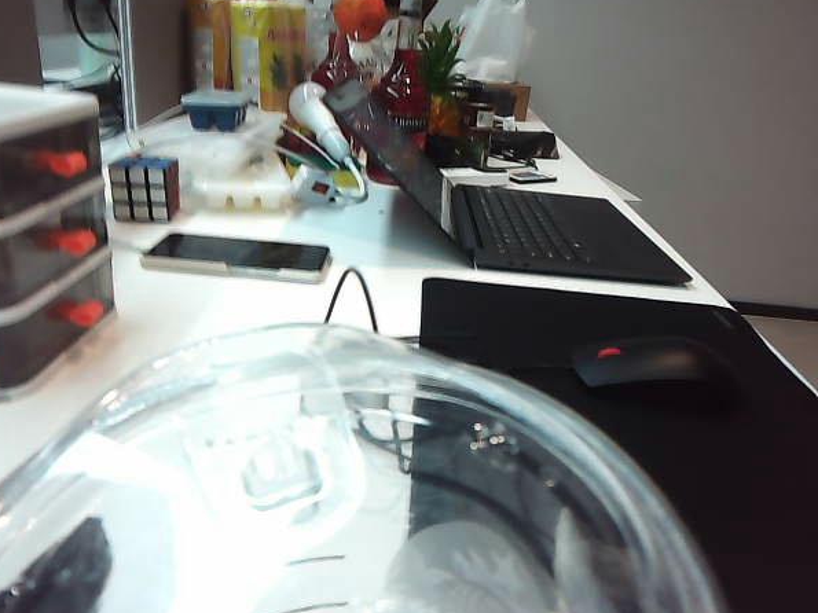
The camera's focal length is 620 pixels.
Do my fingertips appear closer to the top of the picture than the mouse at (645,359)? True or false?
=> False.
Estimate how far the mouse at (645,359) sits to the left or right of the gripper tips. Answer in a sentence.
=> Measured left/right from the fingertips, the mouse at (645,359) sits 17.7 centimetres right.
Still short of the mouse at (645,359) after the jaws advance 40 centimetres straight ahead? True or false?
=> false
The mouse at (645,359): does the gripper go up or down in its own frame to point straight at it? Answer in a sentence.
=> In the tool frame, the vertical direction toward the mouse at (645,359) is down.
